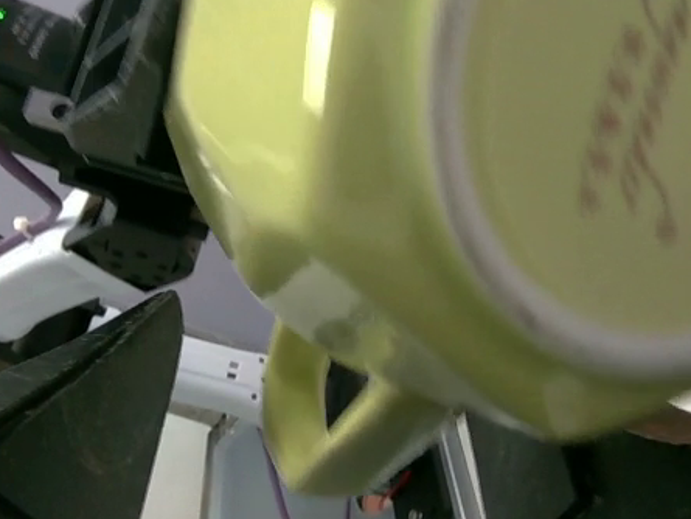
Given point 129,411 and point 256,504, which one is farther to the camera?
point 256,504

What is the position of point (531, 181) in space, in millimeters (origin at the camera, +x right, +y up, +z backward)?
(14, 6, -46)

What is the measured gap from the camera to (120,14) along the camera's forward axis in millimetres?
178

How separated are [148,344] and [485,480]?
7.0 centimetres

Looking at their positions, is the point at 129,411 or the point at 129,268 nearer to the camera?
the point at 129,411

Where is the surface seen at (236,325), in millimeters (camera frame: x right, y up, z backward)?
(-164, -99, -927)

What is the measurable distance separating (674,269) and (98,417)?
0.09m

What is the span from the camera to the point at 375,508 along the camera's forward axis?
64.7 cm

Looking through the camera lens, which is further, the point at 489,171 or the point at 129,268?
the point at 129,268

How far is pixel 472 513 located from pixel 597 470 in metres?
0.52

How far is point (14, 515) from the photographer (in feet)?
0.24

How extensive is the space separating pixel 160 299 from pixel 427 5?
109mm

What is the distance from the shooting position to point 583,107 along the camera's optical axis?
0.148 ft

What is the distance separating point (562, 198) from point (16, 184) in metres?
0.87

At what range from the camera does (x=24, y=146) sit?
273 millimetres

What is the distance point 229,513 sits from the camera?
961 mm

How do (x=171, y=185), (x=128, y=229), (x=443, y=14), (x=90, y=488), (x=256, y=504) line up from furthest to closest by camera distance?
(x=256, y=504)
(x=128, y=229)
(x=171, y=185)
(x=90, y=488)
(x=443, y=14)

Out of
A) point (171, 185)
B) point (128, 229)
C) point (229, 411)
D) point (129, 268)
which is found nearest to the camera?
point (171, 185)

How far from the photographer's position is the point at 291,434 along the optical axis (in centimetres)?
12.2

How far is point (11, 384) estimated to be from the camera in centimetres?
8.9

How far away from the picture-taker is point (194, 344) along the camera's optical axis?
0.56 meters

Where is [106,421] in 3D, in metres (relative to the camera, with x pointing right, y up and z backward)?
(-0.040, -0.027, -0.101)

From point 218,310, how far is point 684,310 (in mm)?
886
